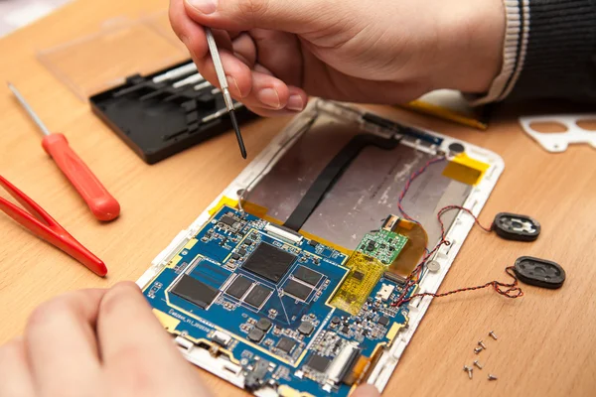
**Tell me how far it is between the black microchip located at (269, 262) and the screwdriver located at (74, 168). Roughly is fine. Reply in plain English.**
That's roughly 13 cm.

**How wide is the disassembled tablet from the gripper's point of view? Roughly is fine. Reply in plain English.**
Probably around 12 cm.

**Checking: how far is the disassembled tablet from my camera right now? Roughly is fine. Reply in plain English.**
The disassembled tablet sits about 44 cm away.

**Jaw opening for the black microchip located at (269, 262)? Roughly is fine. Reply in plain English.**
2 cm wide.

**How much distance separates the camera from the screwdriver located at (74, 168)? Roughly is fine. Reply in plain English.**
Somewhere near 48 cm.

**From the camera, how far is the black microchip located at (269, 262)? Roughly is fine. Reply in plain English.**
Somewhere near 43 cm.

